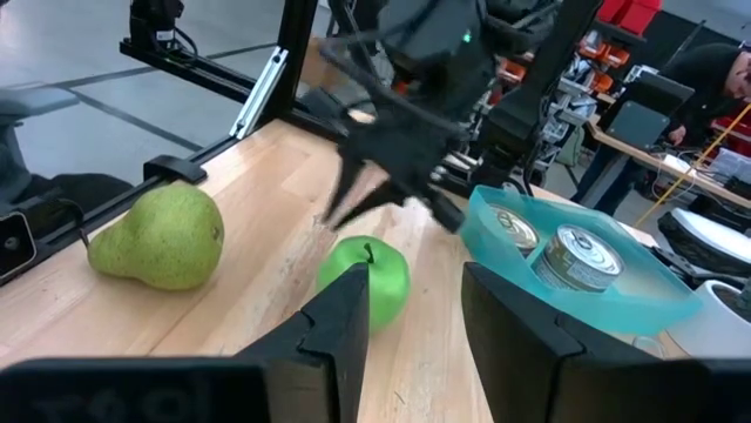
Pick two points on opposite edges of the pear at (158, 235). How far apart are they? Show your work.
Actual size ≈ 7.5 cm
Opposite edges: (145, 283), (172, 185)
Apparent size = √((172 − 145)² + (283 − 185)²) = 102 px
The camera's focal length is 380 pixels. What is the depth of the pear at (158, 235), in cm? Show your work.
Depth = focal length × actual size ÷ apparent size = 380 × 7.5 ÷ 102 = 27.9 cm
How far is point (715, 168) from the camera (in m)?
1.966
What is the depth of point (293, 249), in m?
0.385
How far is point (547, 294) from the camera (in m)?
0.369
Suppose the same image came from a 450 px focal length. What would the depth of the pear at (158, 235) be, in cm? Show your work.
Depth = focal length × actual size ÷ apparent size = 450 × 7.5 ÷ 102 = 33.1 cm
